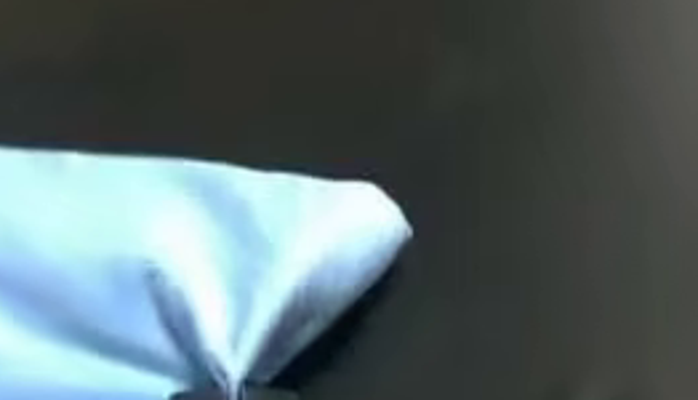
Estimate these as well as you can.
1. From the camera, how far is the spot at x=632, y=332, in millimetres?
245 millimetres
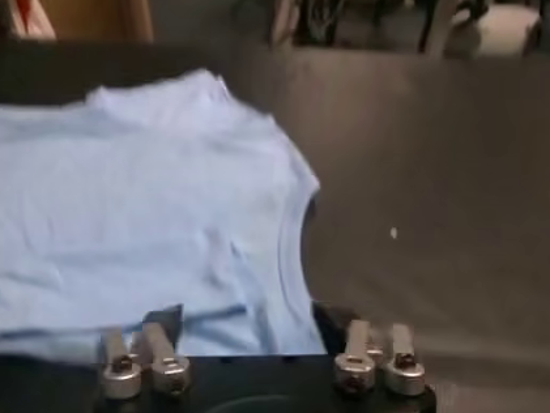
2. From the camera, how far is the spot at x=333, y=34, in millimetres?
2146 millimetres
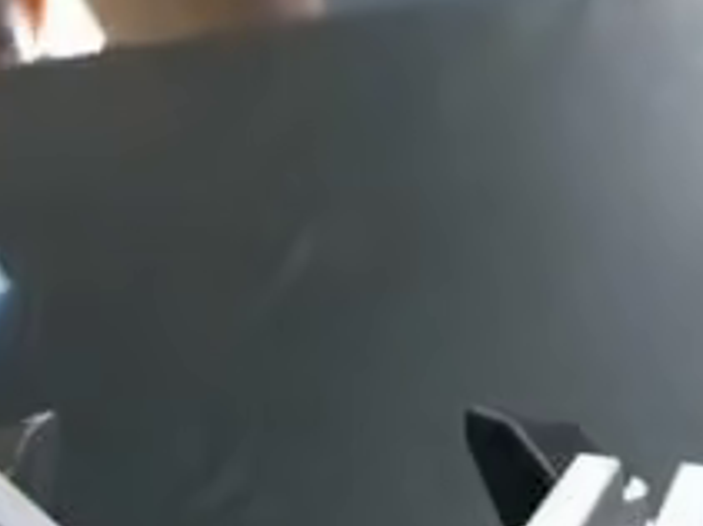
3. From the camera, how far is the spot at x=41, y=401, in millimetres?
402 millimetres
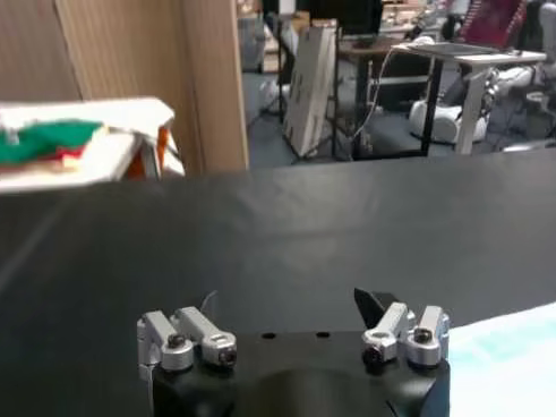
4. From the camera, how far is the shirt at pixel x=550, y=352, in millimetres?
255 millimetres
